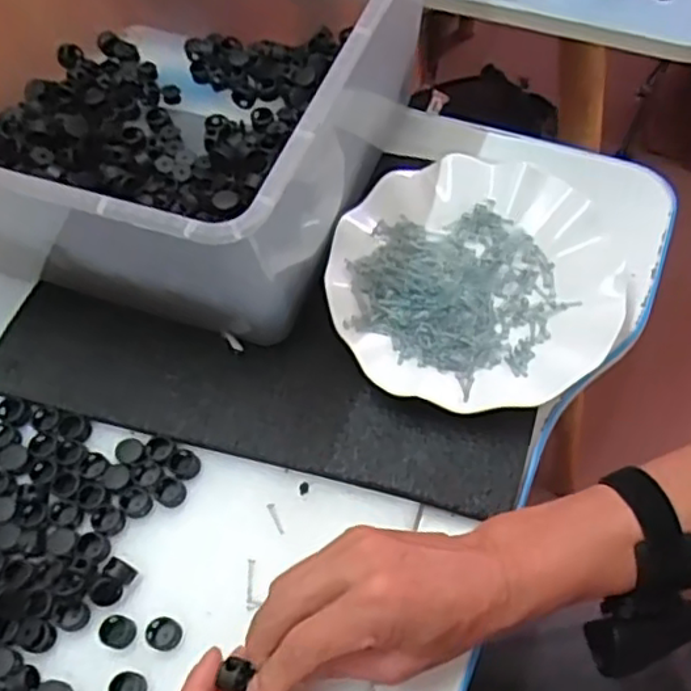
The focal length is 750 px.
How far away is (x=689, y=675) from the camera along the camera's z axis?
0.458m

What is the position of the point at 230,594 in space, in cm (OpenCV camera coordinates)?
(-6.2, 14.2, 42.1)

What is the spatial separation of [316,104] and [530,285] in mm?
182

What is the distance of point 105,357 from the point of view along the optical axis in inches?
19.92

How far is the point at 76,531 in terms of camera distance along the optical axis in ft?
1.473

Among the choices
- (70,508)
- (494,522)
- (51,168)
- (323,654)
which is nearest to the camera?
(323,654)

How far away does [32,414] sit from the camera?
49.2 cm

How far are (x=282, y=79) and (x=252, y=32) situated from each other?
80 mm

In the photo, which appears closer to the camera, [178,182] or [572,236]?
[572,236]

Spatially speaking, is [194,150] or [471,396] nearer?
[471,396]

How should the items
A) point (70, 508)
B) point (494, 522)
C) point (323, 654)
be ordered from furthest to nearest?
point (70, 508) → point (494, 522) → point (323, 654)

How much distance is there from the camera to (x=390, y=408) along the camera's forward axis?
45.7 centimetres

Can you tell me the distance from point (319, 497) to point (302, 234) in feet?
0.564

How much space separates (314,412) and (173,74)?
0.315m

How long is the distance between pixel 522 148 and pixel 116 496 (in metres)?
0.378

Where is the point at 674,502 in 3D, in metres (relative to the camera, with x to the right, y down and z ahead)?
(0.176, 0.084, 0.375)

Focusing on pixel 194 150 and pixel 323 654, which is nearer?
pixel 323 654

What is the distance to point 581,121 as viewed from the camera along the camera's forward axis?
696 millimetres

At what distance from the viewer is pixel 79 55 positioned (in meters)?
0.629

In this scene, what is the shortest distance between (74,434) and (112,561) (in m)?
0.091

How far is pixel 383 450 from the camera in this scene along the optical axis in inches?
17.52

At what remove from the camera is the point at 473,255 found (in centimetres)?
50.0

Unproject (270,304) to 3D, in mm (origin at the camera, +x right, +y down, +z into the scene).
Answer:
(-40, -20, 456)
